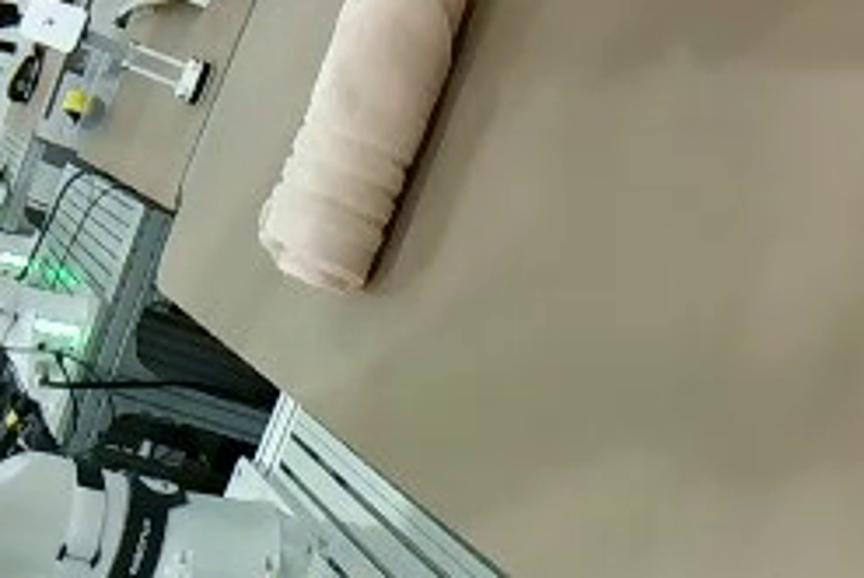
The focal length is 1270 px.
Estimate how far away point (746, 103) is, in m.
0.513
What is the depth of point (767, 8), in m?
0.518
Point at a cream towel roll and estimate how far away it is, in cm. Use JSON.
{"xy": [369, 120], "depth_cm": 73.9}
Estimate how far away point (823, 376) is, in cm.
43.0
